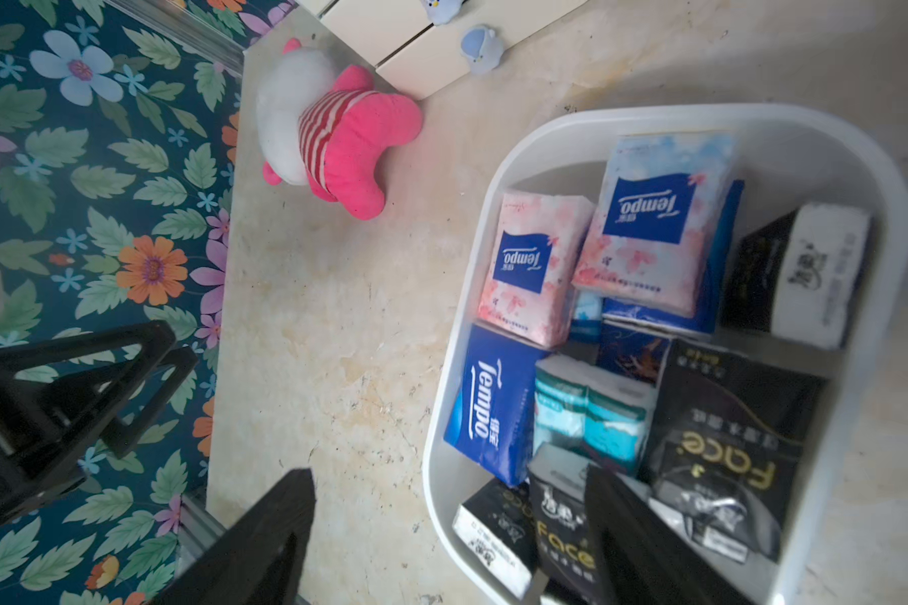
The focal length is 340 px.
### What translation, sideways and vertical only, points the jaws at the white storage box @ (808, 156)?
right by 14.5 centimeters and up by 7.4 centimeters

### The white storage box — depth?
approximately 13.2 centimeters

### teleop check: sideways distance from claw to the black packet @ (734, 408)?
right by 10.8 centimeters

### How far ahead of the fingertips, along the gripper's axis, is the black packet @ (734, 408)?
approximately 3.1 centimeters

